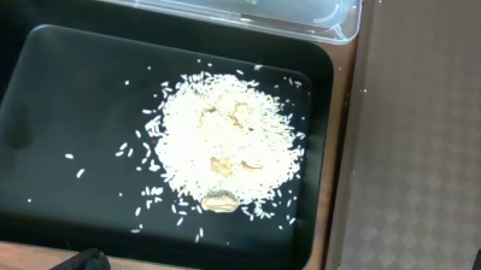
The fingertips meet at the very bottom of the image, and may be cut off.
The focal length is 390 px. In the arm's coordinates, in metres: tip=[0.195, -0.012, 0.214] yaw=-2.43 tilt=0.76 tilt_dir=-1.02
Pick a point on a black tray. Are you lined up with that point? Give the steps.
Black tray: at (42, 104)
Going straight down, the gripper lands at: (245, 254)
Gap right in the image ≈ -0.169 m
Gap up in the image ≈ 0.113 m
Image right, in the arm's axes = (cos(yaw), sin(yaw)) = (cos(-2.43), sin(-2.43)) = (-0.757, -0.653)
Image up, in the arm's axes = (-sin(yaw), cos(yaw)) = (0.653, -0.757)
Move = gap right × image right + gap up × image up = -0.169 × (-0.757, -0.653) + 0.113 × (0.653, -0.757) = (0.202, 0.025) m
Target = tip + move = (0.195, -0.012) + (0.202, 0.025) = (0.397, 0.013) m
Distance to move = √(0.202² + 0.025²) = 0.204 m
Lined up (within 0.02 m)? 0.204 ≥ 0.02, so no
